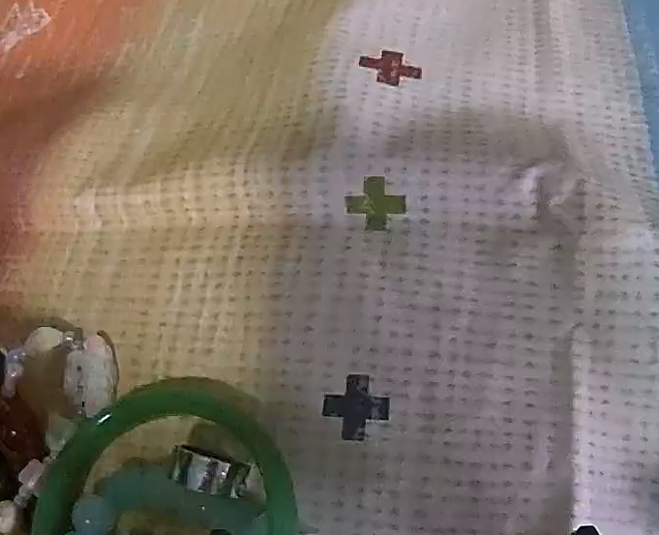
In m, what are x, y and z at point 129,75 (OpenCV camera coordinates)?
(-0.077, -0.076, 0.212)

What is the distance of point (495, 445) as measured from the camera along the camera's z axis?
130mm

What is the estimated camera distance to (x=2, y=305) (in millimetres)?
177

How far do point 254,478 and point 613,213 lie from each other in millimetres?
115

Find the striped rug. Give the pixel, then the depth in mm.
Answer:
[512, 308], 144 mm

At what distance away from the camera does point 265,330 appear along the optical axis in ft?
0.505

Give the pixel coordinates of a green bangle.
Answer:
(168, 506)

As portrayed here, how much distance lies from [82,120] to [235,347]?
0.377 ft

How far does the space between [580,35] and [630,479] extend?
154 millimetres

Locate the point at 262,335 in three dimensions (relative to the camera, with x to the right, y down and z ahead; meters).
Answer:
(-0.017, 0.017, 0.154)

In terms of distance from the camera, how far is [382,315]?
149 mm

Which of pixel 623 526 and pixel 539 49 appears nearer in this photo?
pixel 623 526

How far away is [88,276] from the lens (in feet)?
0.569

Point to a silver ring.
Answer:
(212,472)

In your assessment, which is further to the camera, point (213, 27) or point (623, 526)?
point (213, 27)

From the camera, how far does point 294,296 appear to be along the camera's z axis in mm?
156

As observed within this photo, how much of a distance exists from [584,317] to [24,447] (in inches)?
6.20

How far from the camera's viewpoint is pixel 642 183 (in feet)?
0.518

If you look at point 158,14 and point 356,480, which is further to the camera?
point 158,14

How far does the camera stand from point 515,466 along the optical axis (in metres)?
0.127
